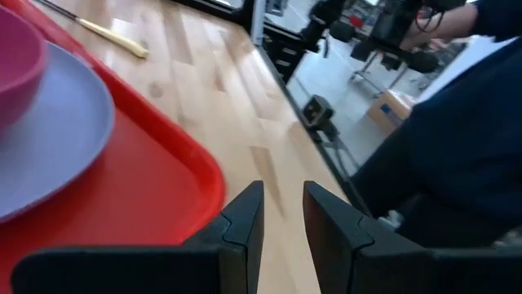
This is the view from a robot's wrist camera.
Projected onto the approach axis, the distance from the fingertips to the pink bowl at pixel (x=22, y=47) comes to 13.3 centimetres.
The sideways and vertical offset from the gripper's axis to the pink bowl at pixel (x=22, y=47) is 20.7 centimetres left and 6.1 centimetres up.
